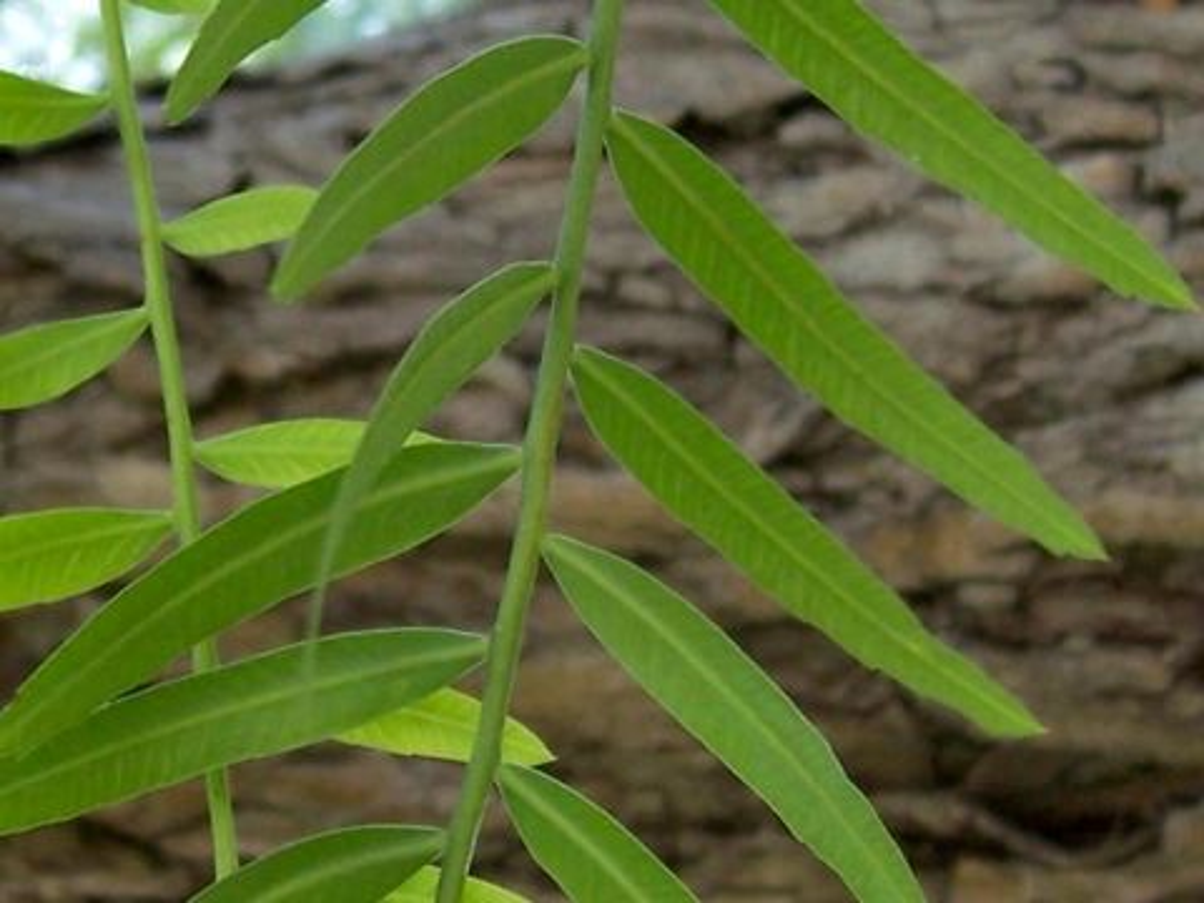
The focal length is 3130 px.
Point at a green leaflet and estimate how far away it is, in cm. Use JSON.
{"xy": [826, 337], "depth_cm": 20.9}
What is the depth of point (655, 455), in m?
0.212
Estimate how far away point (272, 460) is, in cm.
25.7
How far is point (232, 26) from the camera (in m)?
0.193
